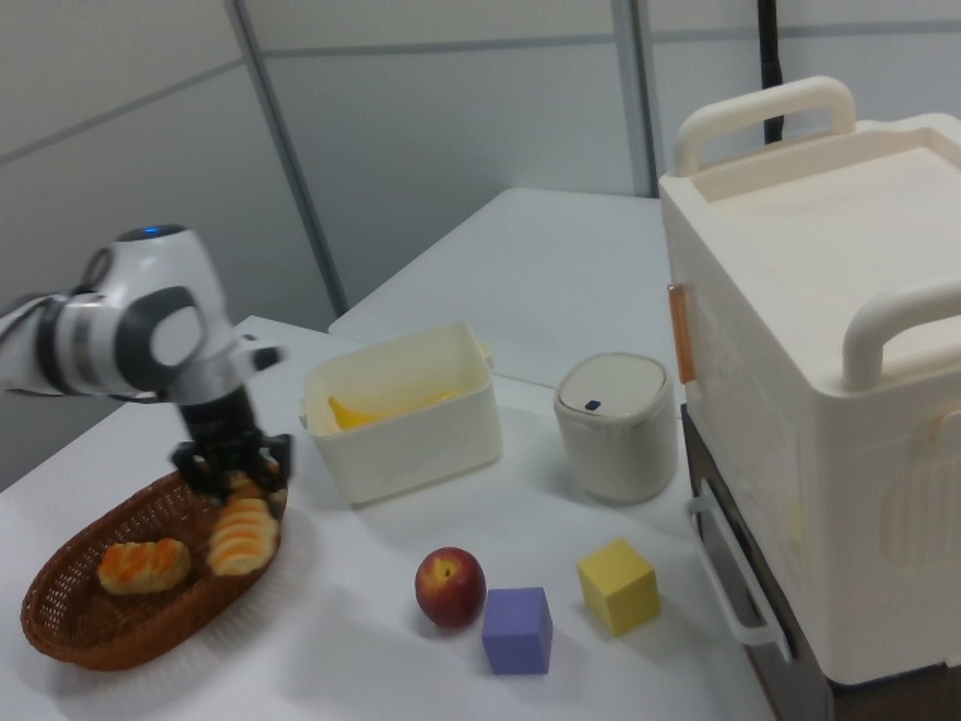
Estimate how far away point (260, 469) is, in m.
1.021
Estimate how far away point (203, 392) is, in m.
0.935
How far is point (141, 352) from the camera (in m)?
0.817
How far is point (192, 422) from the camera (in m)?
0.962
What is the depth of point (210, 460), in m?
1.006
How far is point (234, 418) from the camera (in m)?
0.969
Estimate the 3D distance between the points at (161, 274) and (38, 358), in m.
0.133
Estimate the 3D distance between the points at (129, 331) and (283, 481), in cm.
27.6
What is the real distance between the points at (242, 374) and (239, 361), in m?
0.016
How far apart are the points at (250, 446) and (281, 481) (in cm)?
5.3
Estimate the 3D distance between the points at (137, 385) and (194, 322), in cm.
8.3
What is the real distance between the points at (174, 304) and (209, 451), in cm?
22.1
